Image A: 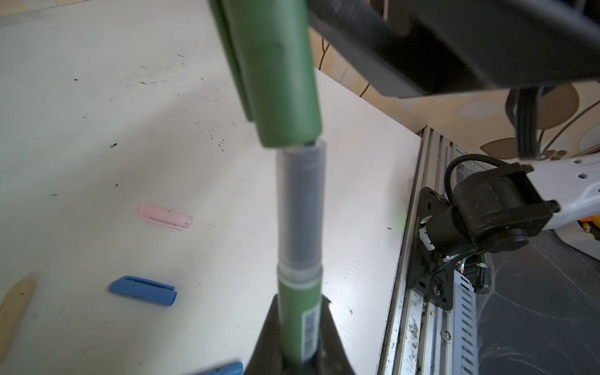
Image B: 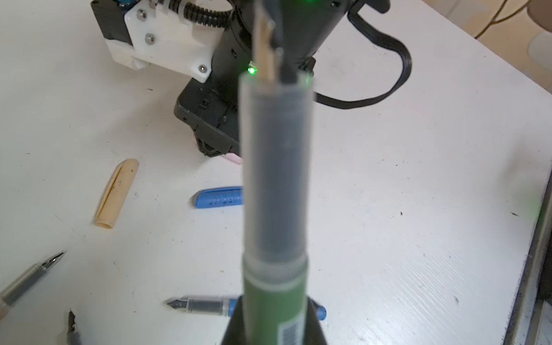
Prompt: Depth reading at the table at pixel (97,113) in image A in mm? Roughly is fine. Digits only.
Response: 291

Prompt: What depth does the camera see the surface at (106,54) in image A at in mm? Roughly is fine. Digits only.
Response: 346

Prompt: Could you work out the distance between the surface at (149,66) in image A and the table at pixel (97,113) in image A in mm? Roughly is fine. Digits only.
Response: 123

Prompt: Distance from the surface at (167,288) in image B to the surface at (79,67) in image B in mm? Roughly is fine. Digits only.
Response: 235

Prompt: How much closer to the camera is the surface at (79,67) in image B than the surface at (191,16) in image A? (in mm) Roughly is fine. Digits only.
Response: 162

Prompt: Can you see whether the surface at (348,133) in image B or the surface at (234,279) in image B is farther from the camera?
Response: surface at (348,133) in image B

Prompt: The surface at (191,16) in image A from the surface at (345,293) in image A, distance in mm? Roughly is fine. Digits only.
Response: 611

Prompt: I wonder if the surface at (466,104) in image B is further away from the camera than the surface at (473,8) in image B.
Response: No.

